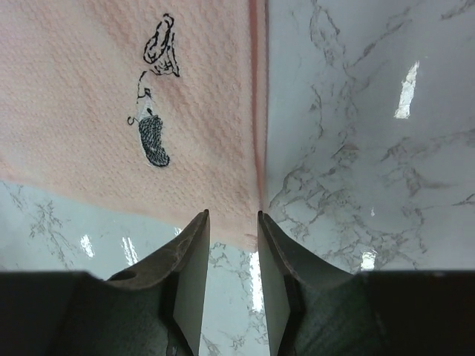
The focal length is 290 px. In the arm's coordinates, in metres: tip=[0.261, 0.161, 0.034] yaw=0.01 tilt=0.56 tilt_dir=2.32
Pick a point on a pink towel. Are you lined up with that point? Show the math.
Pink towel: pixel (177, 66)
Spot straight below the gripper: (249, 196)
Offset right in the image ≈ -0.040 m
Offset up in the image ≈ 0.070 m
Image right, in the arm's axes = (cos(yaw), sin(yaw)) = (cos(0.01), sin(0.01)) = (1.000, 0.010)
Image up, in the arm's axes = (-sin(yaw), cos(yaw)) = (-0.010, 1.000)
Move = offset right × image right + offset up × image up = -0.040 × (1.000, 0.010) + 0.070 × (-0.010, 1.000) = (-0.041, 0.070) m
Goal = tip + move = (0.261, 0.161) + (-0.041, 0.070) = (0.220, 0.231) m
Length of the move = √((-0.041)² + 0.070²) = 0.081 m
Lined up (within 0.02 m)? 0.081 ≥ 0.02, so no
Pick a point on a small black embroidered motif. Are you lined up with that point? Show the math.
Small black embroidered motif: pixel (151, 125)
Spot straight below the gripper: (249, 196)
Offset right in the image ≈ -0.060 m
Offset up in the image ≈ 0.038 m
Image right, in the arm's axes = (cos(yaw), sin(yaw)) = (cos(0.01), sin(0.01)) = (1.000, 0.010)
Image up, in the arm's axes = (-sin(yaw), cos(yaw)) = (-0.010, 1.000)
Move = offset right × image right + offset up × image up = -0.060 × (1.000, 0.010) + 0.038 × (-0.010, 1.000) = (-0.060, 0.037) m
Goal = tip + move = (0.261, 0.161) + (-0.060, 0.037) = (0.201, 0.198) m
Length of the move = √((-0.060)² + 0.037²) = 0.070 m
Lined up (within 0.02 m)? 0.070 ≥ 0.02, so no
